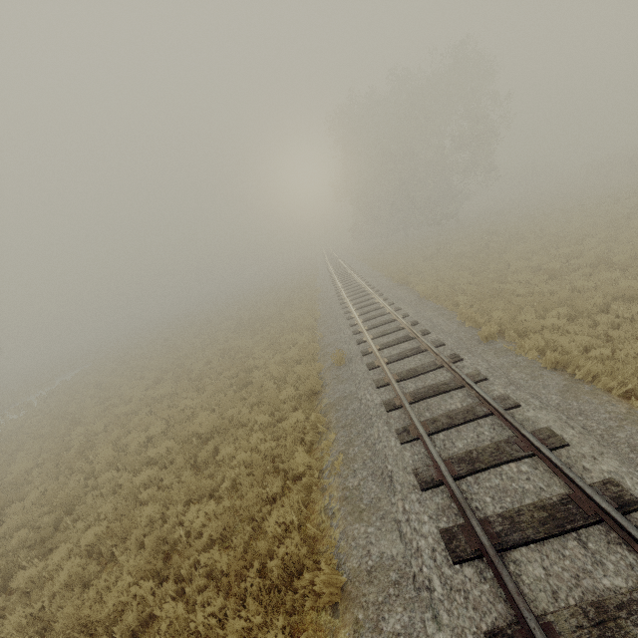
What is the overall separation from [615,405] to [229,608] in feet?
24.7

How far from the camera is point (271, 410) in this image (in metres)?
10.7

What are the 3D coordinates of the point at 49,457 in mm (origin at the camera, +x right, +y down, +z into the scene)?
(-10923, 5593, 12922)

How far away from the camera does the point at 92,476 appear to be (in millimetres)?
11016

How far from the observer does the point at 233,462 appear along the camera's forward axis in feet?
27.3

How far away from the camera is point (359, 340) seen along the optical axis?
12656 mm

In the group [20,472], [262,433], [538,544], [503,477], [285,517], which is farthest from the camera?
[20,472]

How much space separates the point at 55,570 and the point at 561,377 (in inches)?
476

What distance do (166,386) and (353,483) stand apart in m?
13.7

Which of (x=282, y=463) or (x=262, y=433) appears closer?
(x=282, y=463)

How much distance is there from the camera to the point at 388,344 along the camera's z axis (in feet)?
37.1

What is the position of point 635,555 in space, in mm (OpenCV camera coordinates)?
(3573, 2673, 3602)

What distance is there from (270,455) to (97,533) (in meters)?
4.69

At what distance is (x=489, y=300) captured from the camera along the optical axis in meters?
13.3

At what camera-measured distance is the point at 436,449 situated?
20.0 ft

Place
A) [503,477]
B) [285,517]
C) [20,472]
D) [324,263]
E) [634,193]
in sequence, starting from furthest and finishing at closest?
[324,263], [634,193], [20,472], [285,517], [503,477]

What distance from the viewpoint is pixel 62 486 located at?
32.9 feet

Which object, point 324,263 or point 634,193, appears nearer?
point 634,193

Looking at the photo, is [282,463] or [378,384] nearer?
[282,463]

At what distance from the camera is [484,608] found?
143 inches

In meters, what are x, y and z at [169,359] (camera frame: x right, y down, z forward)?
(-11.02, 2.99, 23.59)
